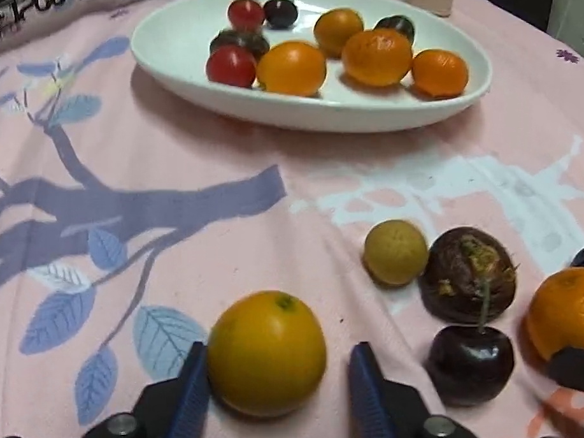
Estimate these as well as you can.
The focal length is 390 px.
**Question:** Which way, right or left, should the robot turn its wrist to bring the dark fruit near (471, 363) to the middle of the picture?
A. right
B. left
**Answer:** A

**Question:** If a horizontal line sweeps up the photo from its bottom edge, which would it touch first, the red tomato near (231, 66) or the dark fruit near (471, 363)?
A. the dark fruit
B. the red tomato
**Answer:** A

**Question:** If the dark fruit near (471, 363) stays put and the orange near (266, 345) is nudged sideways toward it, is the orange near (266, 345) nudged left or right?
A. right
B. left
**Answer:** A

